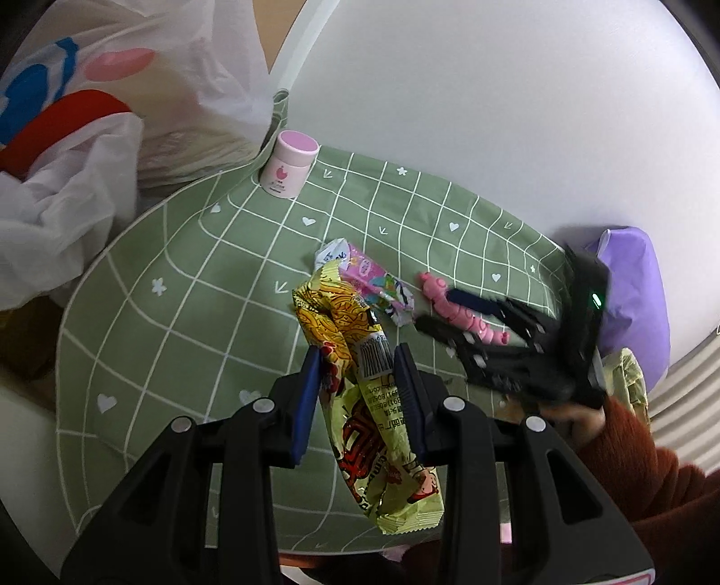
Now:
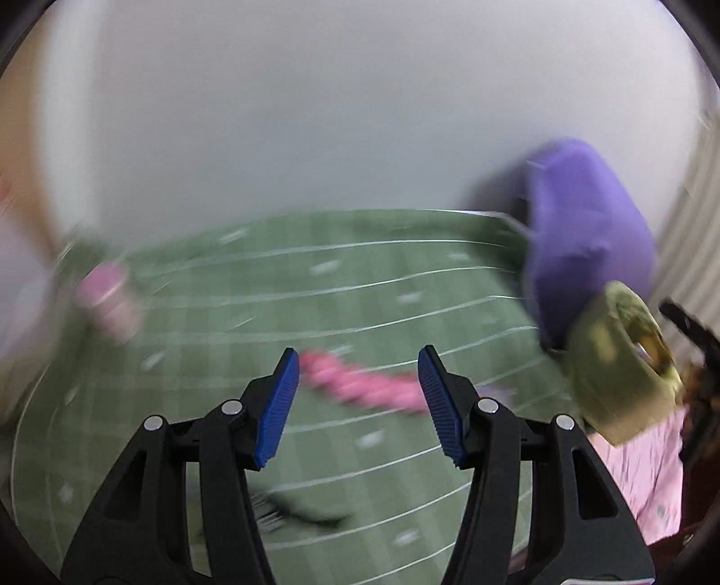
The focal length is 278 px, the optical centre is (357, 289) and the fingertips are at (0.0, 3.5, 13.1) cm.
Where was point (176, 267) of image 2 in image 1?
[344, 169]
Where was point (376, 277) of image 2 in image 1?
[482, 253]
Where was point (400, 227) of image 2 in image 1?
[511, 229]
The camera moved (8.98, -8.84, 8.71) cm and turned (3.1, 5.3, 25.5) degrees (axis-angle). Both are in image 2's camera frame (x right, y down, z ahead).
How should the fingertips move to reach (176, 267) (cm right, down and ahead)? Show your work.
Same point in image 1: (344, 169)
Lens distortion: too large to triangulate
Depth by eye: about 26.6 cm
Right of the camera: about -20.6 cm
Down from the camera: about -2.5 cm
From the fingertips = (right, down, depth) - fingertips = (-20.6, -2.5, 26.6) - (0.0, 3.5, 13.1) = (-20.6, -6.0, 13.5) cm
Would the fingertips close on that exact spot? no
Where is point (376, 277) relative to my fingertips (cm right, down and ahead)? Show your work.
Same point in image 1: (482, 253)
Lens distortion: too large to triangulate
Depth by eye: about 32.2 cm
Right of the camera = (x - centre x) * depth / focal length = (376 - 357) * 32.2 / 278 = 2.2 cm
Down from the camera = (y - centre y) * depth / focal length = (277 - 289) * 32.2 / 278 = -1.4 cm
From the fingertips = (right, down, depth) - fingertips = (2.2, -1.4, 32.2) - (0.0, 3.5, 13.1) = (2.2, -4.9, 19.1) cm
Would the fingertips close on that exact spot? no
